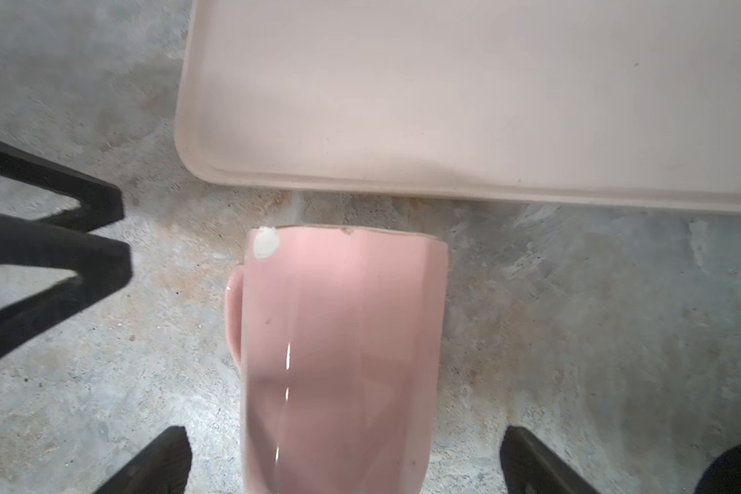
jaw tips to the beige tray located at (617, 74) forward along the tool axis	138 mm
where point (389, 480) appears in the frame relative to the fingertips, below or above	Below
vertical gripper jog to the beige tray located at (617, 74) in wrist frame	Up by 90 mm
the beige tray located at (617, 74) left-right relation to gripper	Right
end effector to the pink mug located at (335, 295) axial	28 mm
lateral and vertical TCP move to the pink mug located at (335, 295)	Left by 4 mm / up by 28 mm
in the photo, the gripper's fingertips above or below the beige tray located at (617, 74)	Below
